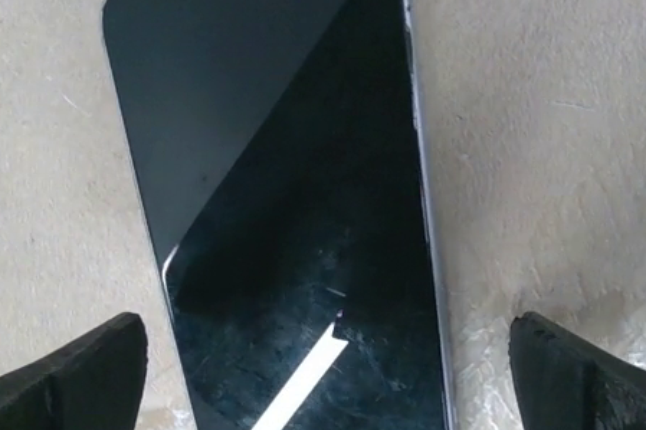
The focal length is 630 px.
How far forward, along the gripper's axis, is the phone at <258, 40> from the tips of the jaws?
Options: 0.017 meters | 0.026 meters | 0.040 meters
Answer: 0.040 meters
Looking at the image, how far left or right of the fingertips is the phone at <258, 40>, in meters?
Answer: 0.015 meters left
